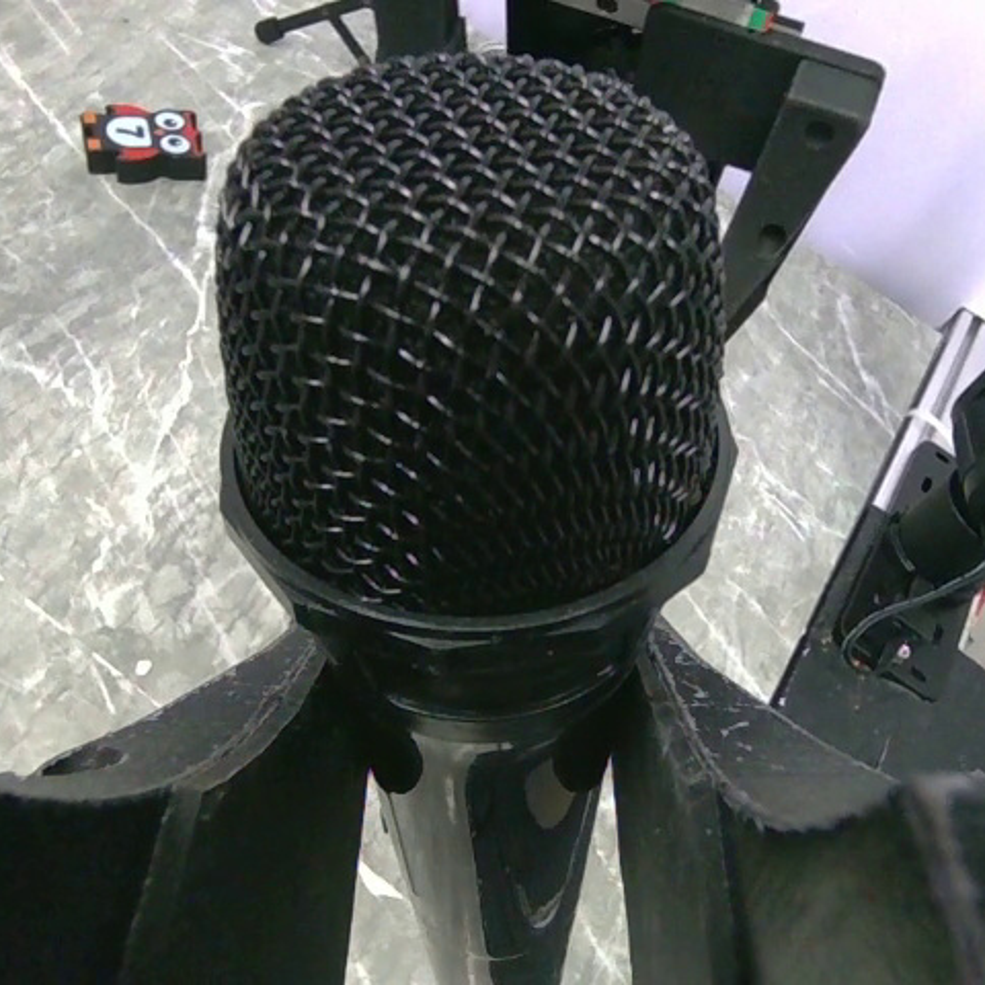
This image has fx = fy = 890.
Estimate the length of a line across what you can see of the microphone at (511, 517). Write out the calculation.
Real size ≈ 4.9 cm
Endpoints: (229, 526), (719, 511)
Size in the image = √((719 − 229)² + (526 − 511)²) = 490 px
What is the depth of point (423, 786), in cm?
11.5
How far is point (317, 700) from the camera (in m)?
0.09
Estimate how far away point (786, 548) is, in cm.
54.5
